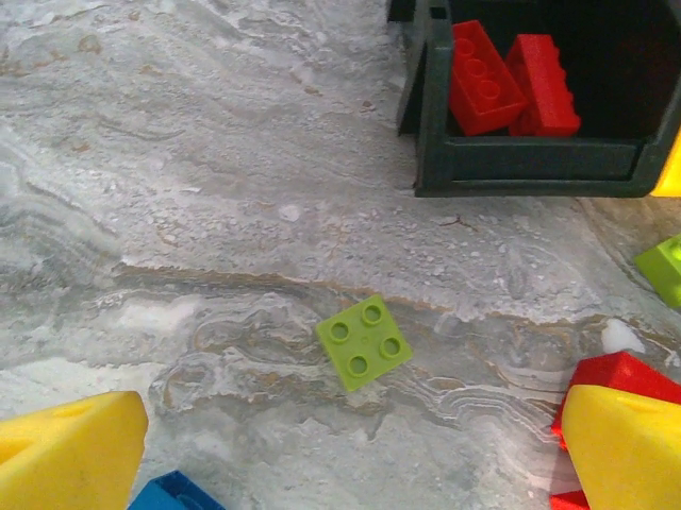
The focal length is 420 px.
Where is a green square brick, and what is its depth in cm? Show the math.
Pixel: (365, 341)
Edges: (331, 360), (396, 323)
Size in pixels = √((396 − 331)² + (360 − 323)²) = 75 px
Physical size ≈ 3.2 cm
Depth = focal length × physical size / size in pixels = 420 × 3.2 / 75 = 17.9 cm
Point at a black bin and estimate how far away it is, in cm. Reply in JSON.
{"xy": [532, 159], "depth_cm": 19.6}
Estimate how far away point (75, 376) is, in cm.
18.4
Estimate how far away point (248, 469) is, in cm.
17.6
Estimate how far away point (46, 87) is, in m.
0.238
